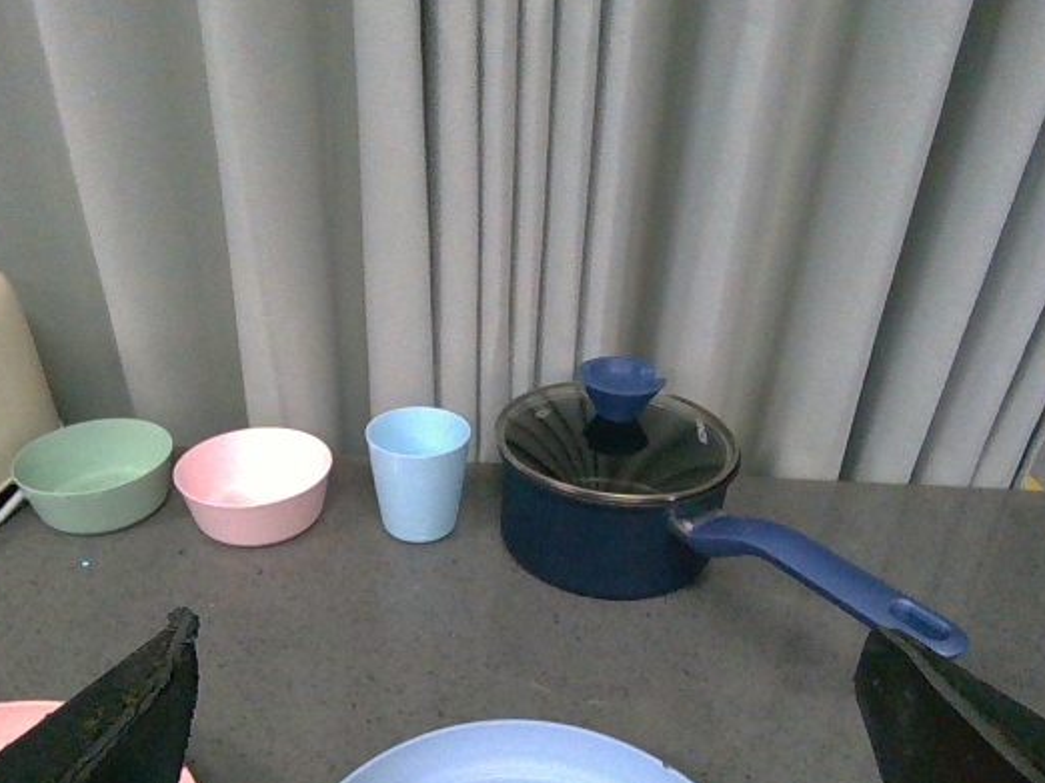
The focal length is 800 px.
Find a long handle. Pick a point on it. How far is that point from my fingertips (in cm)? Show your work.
Where the fingertips would meet: at (517, 649), depth ~ 10.0 cm
Long handle: at (719, 535), depth ~ 47.2 cm
Forward = object depth - fingertip depth = 47.2 - 10.0 = 37.2 cm
Right of the fingertips ~ 14.9 cm
Down from the fingertips ~ 1.6 cm
Straight-line distance = sqrt(forward**2 + right**2 + down**2) = sqrt(37.2**2 + 14.9**2 + 1.6**2) = 40.1 cm
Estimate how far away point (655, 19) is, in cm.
52.1
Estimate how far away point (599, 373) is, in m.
0.55
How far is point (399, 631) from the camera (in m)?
0.51
